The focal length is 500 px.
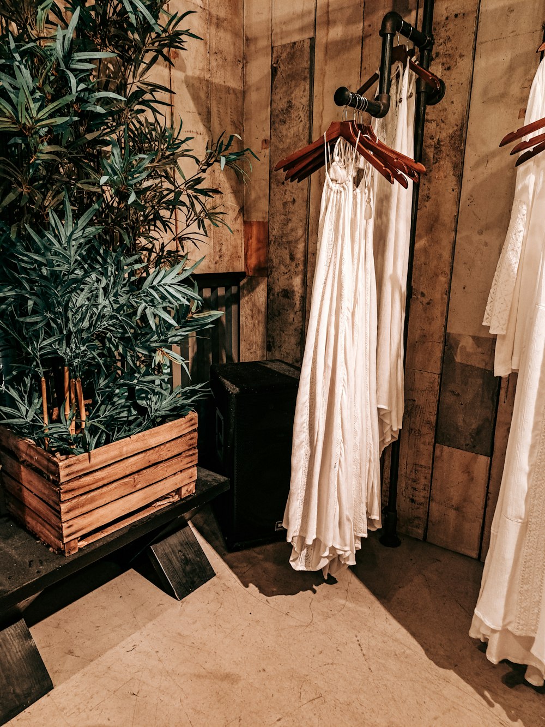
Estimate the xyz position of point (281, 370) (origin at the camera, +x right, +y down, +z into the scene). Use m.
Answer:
(0.04, 0.03, 2.25)

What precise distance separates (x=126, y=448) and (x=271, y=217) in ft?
4.76

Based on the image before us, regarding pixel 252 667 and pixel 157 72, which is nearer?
pixel 252 667

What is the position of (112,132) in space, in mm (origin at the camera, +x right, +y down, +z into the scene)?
(-497, -718, 1567)

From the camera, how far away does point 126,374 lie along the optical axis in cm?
174

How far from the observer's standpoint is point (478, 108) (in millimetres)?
1857

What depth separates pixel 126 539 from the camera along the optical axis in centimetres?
165

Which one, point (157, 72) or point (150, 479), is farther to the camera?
point (157, 72)

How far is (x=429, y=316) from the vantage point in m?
2.10

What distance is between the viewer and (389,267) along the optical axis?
180cm

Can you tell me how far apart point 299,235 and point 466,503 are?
1.43 meters

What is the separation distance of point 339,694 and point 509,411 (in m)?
1.17

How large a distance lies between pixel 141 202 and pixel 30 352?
61 cm

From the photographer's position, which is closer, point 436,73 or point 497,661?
point 497,661

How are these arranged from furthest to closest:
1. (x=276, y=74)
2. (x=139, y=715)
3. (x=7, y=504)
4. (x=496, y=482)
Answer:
(x=276, y=74) → (x=496, y=482) → (x=7, y=504) → (x=139, y=715)

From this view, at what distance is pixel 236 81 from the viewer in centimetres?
251

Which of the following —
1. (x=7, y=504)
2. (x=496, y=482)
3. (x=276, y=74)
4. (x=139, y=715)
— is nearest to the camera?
(x=139, y=715)

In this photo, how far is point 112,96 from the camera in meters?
1.41

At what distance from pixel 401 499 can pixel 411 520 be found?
0.10 metres

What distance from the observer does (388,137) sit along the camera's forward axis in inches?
69.8

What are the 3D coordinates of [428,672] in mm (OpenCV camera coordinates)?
(482, 954, 1559)

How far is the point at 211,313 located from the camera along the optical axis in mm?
1812

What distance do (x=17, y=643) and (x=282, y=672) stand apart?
2.56ft
